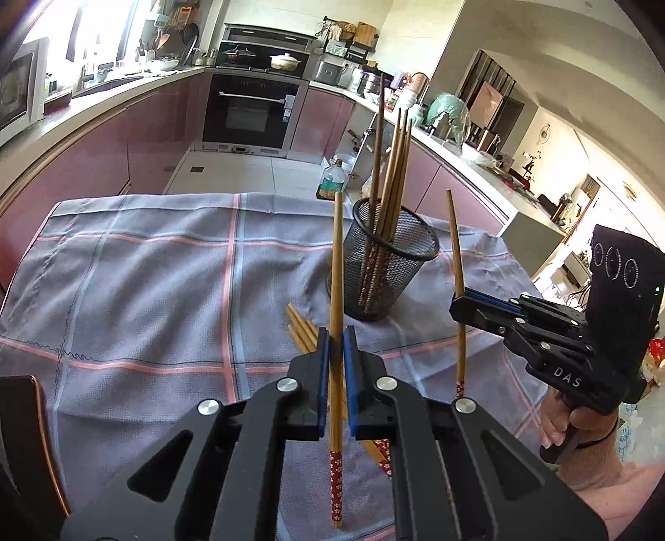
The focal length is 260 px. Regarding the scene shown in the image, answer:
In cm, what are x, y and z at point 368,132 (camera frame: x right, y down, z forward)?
(23.9, -95.4, 159.7)

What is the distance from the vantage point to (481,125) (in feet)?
9.893

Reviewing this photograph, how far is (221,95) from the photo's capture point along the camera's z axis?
1.620 meters

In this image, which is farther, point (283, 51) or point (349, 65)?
point (349, 65)

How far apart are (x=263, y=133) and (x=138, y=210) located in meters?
2.169

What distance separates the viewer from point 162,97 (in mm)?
841

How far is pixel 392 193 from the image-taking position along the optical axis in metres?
0.254

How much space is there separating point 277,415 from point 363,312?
197 millimetres

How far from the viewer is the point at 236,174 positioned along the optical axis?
71.87 inches

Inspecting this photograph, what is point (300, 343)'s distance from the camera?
21.9 cm

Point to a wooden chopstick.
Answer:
(336, 265)

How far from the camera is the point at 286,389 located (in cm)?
7.7

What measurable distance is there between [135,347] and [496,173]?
1.484 m

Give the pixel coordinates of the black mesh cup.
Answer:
(387, 265)

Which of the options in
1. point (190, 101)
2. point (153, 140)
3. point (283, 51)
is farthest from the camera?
point (283, 51)

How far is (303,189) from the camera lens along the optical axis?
1.949m

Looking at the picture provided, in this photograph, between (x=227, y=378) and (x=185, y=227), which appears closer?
(x=227, y=378)

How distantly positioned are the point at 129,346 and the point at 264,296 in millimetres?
139

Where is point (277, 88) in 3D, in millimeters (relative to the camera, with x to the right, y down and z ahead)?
(-483, -1536, 1740)
